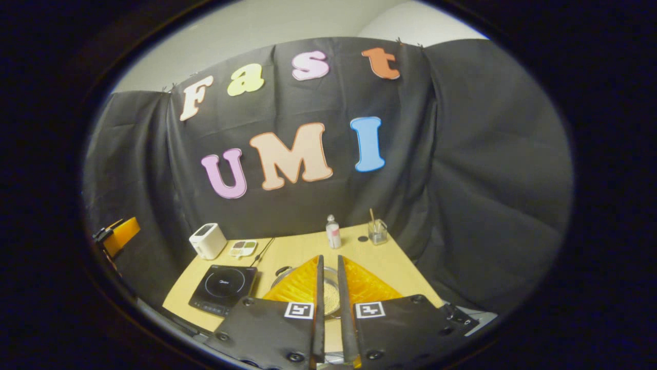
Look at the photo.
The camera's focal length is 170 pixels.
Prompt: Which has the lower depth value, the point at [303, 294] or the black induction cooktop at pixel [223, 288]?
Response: the point at [303, 294]

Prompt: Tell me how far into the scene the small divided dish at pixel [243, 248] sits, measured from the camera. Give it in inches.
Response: approximately 30.8 inches

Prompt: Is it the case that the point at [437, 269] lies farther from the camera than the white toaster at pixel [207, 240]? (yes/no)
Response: yes

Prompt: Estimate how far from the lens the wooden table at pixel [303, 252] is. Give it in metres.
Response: approximately 0.749 metres

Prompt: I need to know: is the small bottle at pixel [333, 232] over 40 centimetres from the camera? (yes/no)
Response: yes

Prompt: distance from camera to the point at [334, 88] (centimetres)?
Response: approximately 66.5 centimetres

